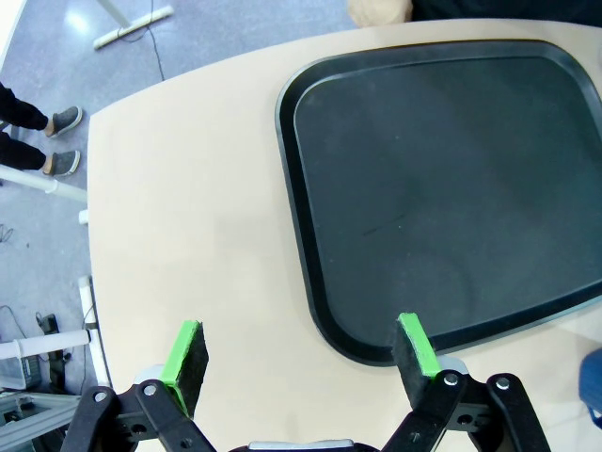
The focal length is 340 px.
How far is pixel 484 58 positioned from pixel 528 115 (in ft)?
0.23

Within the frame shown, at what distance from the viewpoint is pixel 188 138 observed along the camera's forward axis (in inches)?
11.76

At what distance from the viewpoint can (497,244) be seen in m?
0.25

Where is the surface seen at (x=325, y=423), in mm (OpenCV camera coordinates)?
(21, 160, 254)

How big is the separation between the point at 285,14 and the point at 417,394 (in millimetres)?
1540

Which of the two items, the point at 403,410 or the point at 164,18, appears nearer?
the point at 403,410

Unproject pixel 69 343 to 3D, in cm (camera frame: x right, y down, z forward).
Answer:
(-88.2, 42.5, 103.9)

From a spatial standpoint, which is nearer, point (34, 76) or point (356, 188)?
point (356, 188)

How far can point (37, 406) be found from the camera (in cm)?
105.0

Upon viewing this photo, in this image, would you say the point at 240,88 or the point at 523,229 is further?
the point at 240,88

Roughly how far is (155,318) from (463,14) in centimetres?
45.0

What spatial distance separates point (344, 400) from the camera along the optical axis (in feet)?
0.83

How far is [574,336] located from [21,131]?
237.4cm

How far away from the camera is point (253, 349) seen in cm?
26.9

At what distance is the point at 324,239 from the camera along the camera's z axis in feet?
0.88

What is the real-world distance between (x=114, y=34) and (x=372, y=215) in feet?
5.98

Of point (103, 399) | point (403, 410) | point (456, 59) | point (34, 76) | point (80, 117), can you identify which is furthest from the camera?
point (34, 76)

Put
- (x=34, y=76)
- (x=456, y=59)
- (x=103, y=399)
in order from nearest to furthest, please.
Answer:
(x=103, y=399) → (x=456, y=59) → (x=34, y=76)

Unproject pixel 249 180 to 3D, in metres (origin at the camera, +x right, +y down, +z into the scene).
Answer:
(-0.043, -0.044, 0.286)

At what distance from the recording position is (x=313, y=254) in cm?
26.5

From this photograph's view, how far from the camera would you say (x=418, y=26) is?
28.5 centimetres

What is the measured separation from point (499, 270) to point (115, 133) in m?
0.39

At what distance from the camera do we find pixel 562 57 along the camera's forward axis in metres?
0.25
